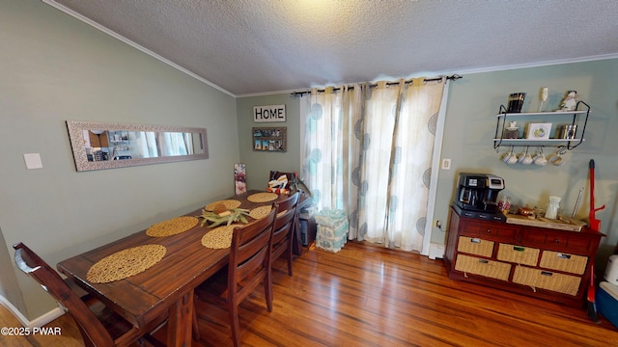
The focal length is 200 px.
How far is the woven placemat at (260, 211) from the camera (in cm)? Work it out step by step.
Edges: (249, 215), (272, 207)
Physical span ≈ 23.3 cm
Span in pixels = √((272 − 249)² + (215 − 207)²) = 24 px
Depth = focal length × physical span ÷ span in pixels = 200 × 23.3 ÷ 24 = 194.2 cm
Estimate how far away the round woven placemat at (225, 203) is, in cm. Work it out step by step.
Edges: (204, 206), (241, 203)
Physical span ≈ 39.3 cm
Span in pixels = √((241 − 204)² + (206 − 203)²) = 37 px
Depth = focal length × physical span ÷ span in pixels = 200 × 39.3 ÷ 37 = 212.4 cm
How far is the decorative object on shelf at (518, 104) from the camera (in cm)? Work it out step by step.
Edges: (516, 92), (516, 112)
Physical span ≈ 18.9 cm
Span in pixels = 112 − 92 = 20 px
Depth = focal length × physical span ÷ span in pixels = 200 × 18.9 ÷ 20 = 189.0 cm
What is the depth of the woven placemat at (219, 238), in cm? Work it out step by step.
Edges: (201, 244), (237, 225)
Physical span ≈ 29.2 cm
Span in pixels = √((237 − 201)² + (244 − 225)²) = 41 px
Depth = focal length × physical span ÷ span in pixels = 200 × 29.2 ÷ 41 = 142.4 cm
